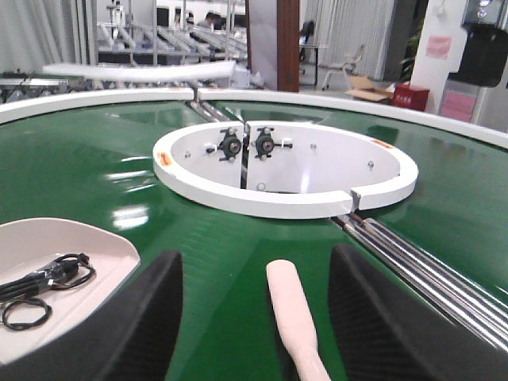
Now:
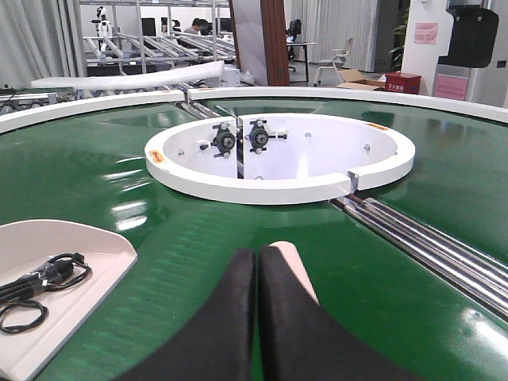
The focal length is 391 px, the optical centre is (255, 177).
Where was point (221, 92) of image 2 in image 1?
[230, 94]
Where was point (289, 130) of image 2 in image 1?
[295, 140]
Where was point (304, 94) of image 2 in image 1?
[312, 102]
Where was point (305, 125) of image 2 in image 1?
[311, 136]
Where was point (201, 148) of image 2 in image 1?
[207, 151]
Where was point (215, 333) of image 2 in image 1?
on the gripper
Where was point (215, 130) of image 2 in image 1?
[222, 134]
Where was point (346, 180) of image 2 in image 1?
[348, 199]
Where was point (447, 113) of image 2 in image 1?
[451, 133]
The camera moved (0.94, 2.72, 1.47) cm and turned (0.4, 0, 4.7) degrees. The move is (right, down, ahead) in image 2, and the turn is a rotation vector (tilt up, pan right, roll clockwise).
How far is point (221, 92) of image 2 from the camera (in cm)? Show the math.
Match in image 1: (230, 94)
Lens distortion: small
With the camera's turn undone = (230, 94) rotated by (-0.4, 0, -4.7) degrees = (223, 99)
Shift in y = 99 − 92 = 7 px, too small to triangulate
Depth by eye ≈ 166.5 cm
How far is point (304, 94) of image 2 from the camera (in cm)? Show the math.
Match in image 1: (312, 102)
Lens distortion: small
With the camera's turn undone = (312, 102) rotated by (-0.4, 0, -4.7) degrees = (306, 100)
Shift in y = 100 − 94 = 6 px, too small to triangulate
Depth by eye ≈ 171.2 cm
